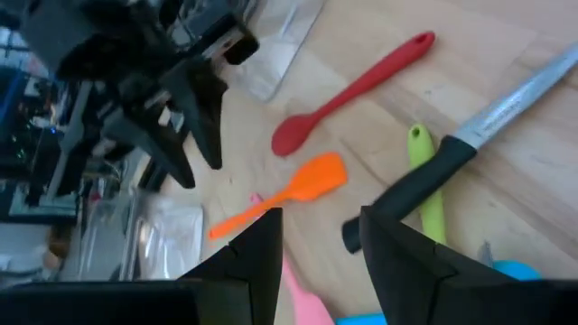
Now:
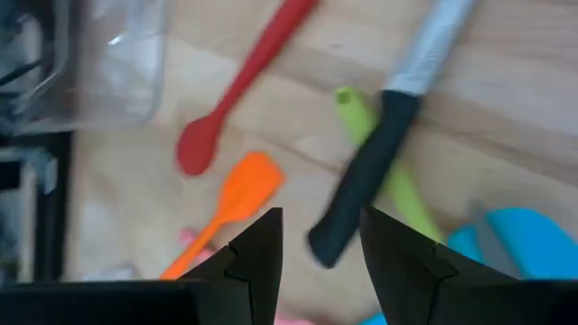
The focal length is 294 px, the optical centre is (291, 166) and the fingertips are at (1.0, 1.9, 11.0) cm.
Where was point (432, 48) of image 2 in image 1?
[499, 115]
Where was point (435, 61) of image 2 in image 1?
[498, 126]
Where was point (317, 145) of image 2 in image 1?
[381, 163]
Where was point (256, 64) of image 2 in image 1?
[361, 88]
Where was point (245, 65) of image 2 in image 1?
[352, 86]
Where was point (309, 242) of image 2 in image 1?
[342, 232]
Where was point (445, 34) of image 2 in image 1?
[514, 108]
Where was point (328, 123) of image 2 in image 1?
[396, 148]
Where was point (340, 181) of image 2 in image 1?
[383, 193]
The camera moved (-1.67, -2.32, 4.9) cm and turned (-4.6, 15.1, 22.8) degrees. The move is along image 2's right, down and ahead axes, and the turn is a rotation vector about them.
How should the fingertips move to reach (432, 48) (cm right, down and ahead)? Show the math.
Match in image 1: (499, 115)
Lens distortion: small
Without the rotation = (499, 115) rotated by (4.6, -15.1, -22.8) degrees = (369, 43)
Parallax in x = 369 − 432 = -63 px
Pixels from centre = 369 − 291 = 78 px
Depth = (focal length × move right − pixels from centre × move ahead) ÷ parallax = (294 × (-1.67) − 78 × 4.9) ÷ (-63) = (-490.98 − 382.2) ÷ (-63) = -873.18 ÷ (-63) = 13.9 cm
Right of the camera = (x − centre x) × depth ÷ focal length = (432 − 291) × 13.9 ÷ 294 = 6.7 cm
Down from the camera = (y − centre y) × depth ÷ focal length = (48 − 166) × 13.9 ÷ 294 = -5.6 cm
From the fingertips = (right, down, depth) − fingertips = (6.7, -5.6, 13.9) − (1.0, 1.9, 11.0) = (5.7, -7.5, 2.9) cm
Would the fingertips close on that exact spot? no
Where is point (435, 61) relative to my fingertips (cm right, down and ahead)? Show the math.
Match in image 1: (498, 126)
Lens distortion: small
Without the rotation = (498, 126) rotated by (4.6, -15.1, -22.8) degrees = (372, 53)
Parallax in x = 372 − 435 = -63 px
Pixels from centre = 372 − 291 = 81 px
Depth = (focal length × move right − pixels from centre × move ahead) ÷ parallax = (294 × (-1.67) − 81 × 4.9) ÷ (-63) = (-490.98 − 396.9) ÷ (-63) = -887.88 ÷ (-63) = 14.1 cm
Right of the camera = (x − centre x) × depth ÷ focal length = (435 − 291) × 14.1 ÷ 294 = 6.9 cm
Down from the camera = (y − centre y) × depth ÷ focal length = (61 − 166) × 14.1 ÷ 294 = -5.0 cm
From the fingertips = (right, down, depth) − fingertips = (6.9, -5.0, 14.1) − (1.0, 1.9, 11.0) = (5.9, -6.9, 3.1) cm
Would the fingertips close on that exact spot? no
